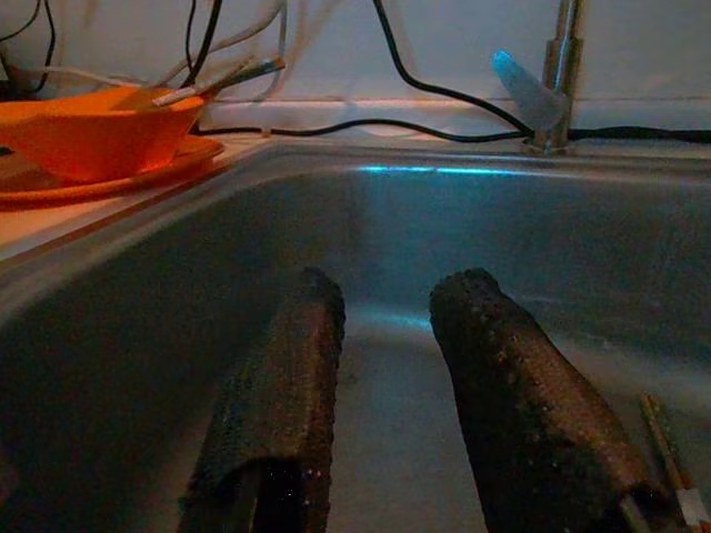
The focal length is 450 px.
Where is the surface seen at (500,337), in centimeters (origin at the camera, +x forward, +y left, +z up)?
(7.4, -2.4, -1.2)

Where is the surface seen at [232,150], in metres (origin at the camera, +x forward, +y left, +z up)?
(0.445, 0.120, 0.112)

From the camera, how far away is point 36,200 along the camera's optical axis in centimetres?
33.3

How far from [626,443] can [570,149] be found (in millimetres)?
377

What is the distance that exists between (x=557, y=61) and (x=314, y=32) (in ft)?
0.772

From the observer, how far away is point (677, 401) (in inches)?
13.70

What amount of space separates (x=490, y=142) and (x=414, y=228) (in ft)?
0.378

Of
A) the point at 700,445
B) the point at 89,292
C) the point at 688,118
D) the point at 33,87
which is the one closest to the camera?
the point at 89,292

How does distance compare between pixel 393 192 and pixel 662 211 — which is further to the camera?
pixel 393 192

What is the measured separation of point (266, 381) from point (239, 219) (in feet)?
1.025

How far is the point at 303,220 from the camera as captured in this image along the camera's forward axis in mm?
404

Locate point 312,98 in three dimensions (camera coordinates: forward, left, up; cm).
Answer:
(49.1, 4.5, 18.1)

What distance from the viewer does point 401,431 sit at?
345 millimetres

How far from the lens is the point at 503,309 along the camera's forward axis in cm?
8.0

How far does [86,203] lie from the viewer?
33.4 centimetres

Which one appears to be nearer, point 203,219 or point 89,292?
point 89,292

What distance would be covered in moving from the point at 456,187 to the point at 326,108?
0.617 ft

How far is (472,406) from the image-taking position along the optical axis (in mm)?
79

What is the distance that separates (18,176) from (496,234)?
0.414 meters

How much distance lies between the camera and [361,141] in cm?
45.8

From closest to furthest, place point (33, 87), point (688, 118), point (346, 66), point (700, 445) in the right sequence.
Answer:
point (700, 445), point (688, 118), point (346, 66), point (33, 87)

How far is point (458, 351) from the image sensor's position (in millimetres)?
89

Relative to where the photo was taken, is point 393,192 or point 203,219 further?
point 393,192
